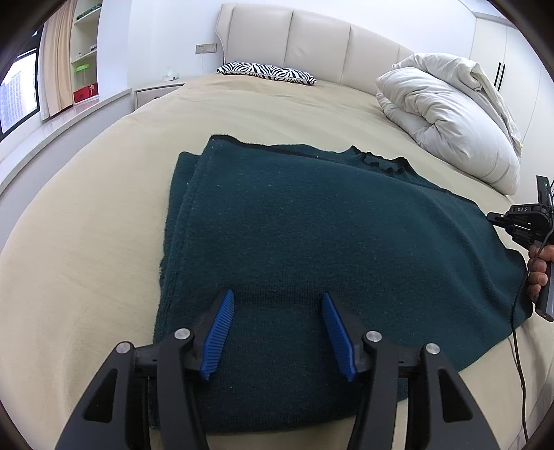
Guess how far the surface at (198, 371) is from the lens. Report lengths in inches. 2.4
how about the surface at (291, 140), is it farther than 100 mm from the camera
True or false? True.
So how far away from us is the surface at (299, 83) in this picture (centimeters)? 98.1
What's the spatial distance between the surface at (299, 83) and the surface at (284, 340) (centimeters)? 130.6
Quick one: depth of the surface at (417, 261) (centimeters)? 14.1
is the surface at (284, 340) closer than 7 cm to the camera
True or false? False.
